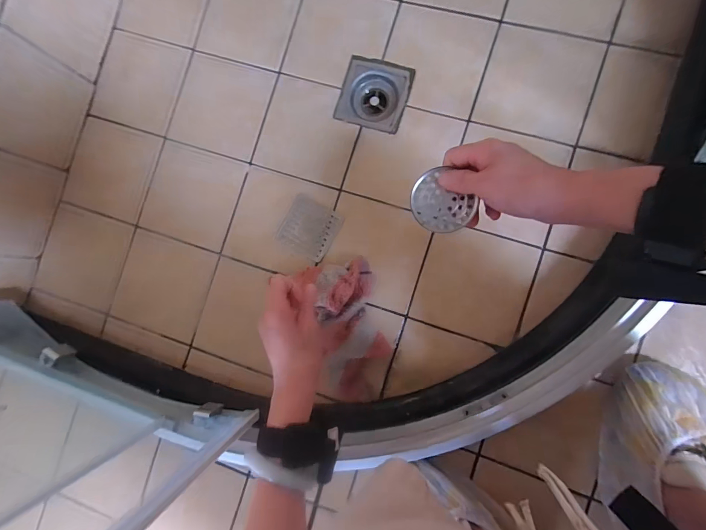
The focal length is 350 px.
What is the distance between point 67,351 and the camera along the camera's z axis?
485 millimetres

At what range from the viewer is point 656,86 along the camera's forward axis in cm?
46.9

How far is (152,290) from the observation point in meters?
0.560

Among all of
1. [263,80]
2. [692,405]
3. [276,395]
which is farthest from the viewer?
[263,80]

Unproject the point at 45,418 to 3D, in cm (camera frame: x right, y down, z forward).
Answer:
(-46.8, 23.3, 53.7)

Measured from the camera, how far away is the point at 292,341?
35.1cm

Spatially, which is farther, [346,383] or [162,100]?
[162,100]

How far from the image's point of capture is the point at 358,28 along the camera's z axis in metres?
0.535

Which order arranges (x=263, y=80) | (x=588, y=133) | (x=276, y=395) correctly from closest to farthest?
(x=276, y=395)
(x=588, y=133)
(x=263, y=80)

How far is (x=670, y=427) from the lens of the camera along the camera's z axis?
15.65 inches

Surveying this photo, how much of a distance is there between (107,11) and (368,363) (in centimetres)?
68.5

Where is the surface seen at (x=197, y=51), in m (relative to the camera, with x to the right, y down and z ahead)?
(-0.248, -0.340, 0.561)

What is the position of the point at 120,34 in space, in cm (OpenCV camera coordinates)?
(-37.9, -37.6, 57.6)

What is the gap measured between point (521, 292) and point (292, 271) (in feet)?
1.073

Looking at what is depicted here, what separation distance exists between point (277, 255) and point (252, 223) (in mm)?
64

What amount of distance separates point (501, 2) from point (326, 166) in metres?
0.340

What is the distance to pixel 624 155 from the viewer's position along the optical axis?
0.467 m

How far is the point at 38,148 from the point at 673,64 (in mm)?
896

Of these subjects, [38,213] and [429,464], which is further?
[38,213]

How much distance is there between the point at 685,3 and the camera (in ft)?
1.511

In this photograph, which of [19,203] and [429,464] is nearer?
[429,464]

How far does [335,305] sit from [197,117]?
37.4cm

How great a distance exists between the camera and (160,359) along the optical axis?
1.774ft
